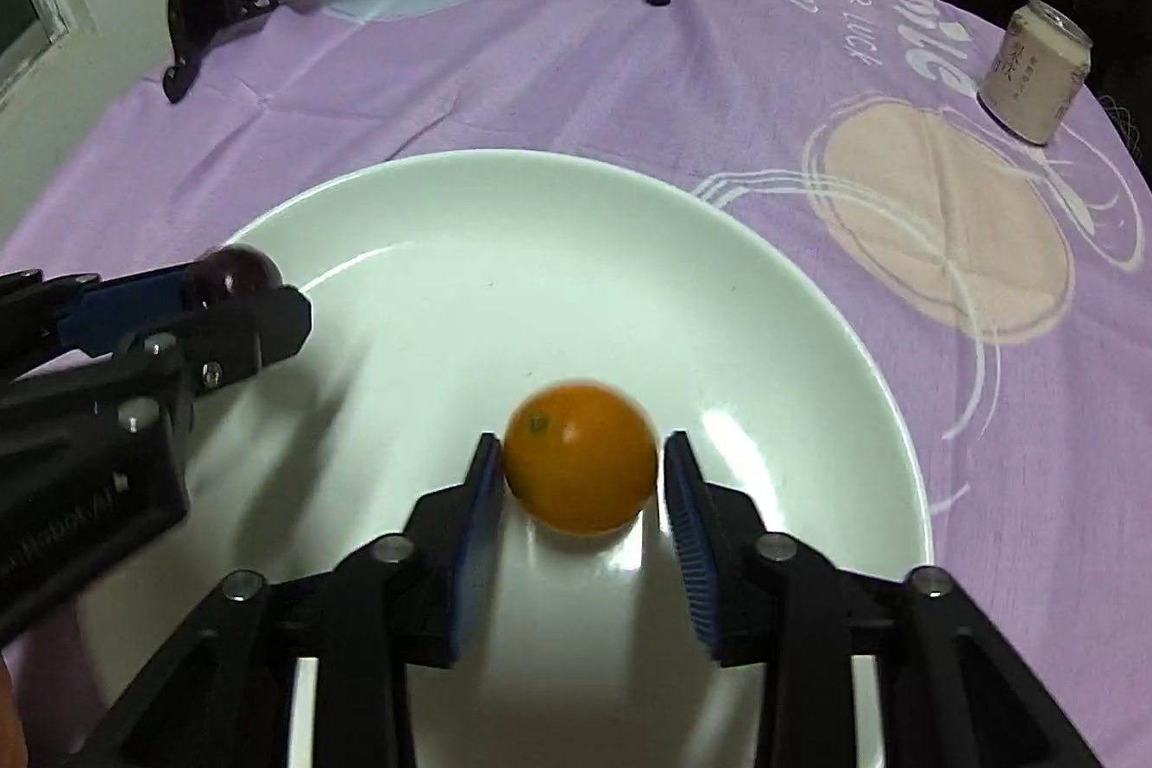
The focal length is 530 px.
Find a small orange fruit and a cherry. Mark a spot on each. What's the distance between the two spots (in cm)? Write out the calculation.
Small orange fruit: at (581, 471), depth ≈ 9.8 cm
Cherry: at (236, 268), depth ≈ 11.2 cm
Difference in the image plane ≈ 9.6 cm
Depth difference = 11.2 - 9.8 = 1.4 cm
Straight-line distance = sqrt(difference in the image plane^2 + depth difference^2) = sqrt(9.6^2 + 1.4^2) = 9.7 cm
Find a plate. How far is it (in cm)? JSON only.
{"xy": [508, 233], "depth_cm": 18.0}
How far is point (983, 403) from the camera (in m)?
0.159
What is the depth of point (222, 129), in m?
0.244
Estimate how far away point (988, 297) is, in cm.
18.4
